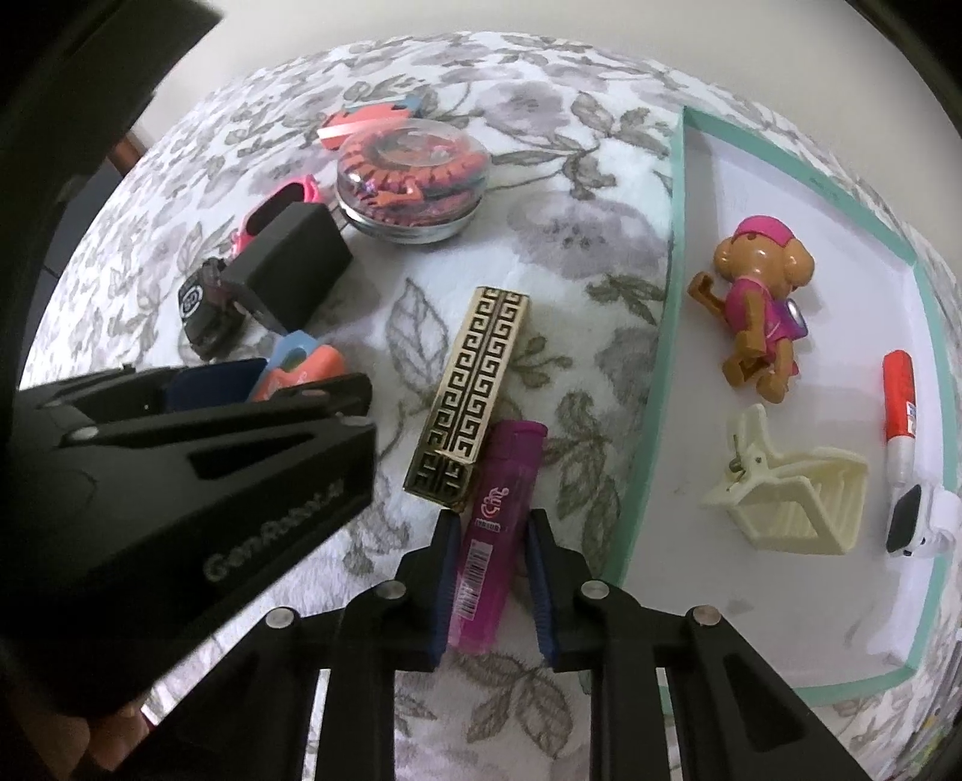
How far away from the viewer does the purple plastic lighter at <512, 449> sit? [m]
The purple plastic lighter at <512, 449> sits about 0.121 m away.

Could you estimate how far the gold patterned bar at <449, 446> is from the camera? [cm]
That's 12.0 cm.

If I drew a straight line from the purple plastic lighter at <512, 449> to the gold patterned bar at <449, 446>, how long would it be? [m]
They're about 0.021 m apart.

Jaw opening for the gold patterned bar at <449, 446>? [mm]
It measures about 19 mm.

